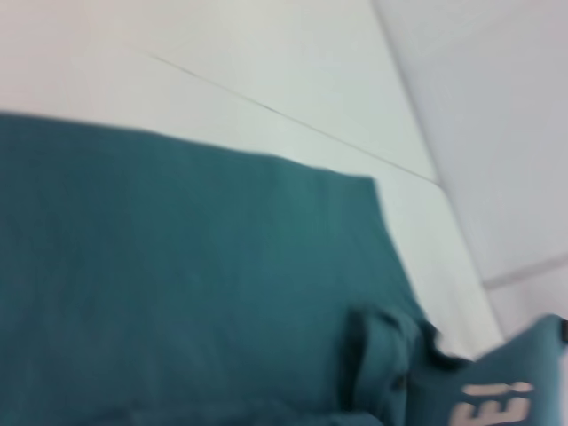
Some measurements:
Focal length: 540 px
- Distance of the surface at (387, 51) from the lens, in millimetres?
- The surface at (387, 51) is at a depth of 969 millimetres.
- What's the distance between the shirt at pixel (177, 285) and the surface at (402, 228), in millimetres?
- The distance separating the shirt at pixel (177, 285) and the surface at (402, 228) is roughly 421 millimetres.
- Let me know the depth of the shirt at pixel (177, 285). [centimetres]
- The depth of the shirt at pixel (177, 285) is 33.7 centimetres.
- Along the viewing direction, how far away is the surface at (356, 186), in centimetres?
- The surface at (356, 186) lies at roughly 61.9 centimetres from the camera.
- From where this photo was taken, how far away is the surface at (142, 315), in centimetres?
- The surface at (142, 315) lies at roughly 30.7 centimetres from the camera.
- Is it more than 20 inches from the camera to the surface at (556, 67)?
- Yes
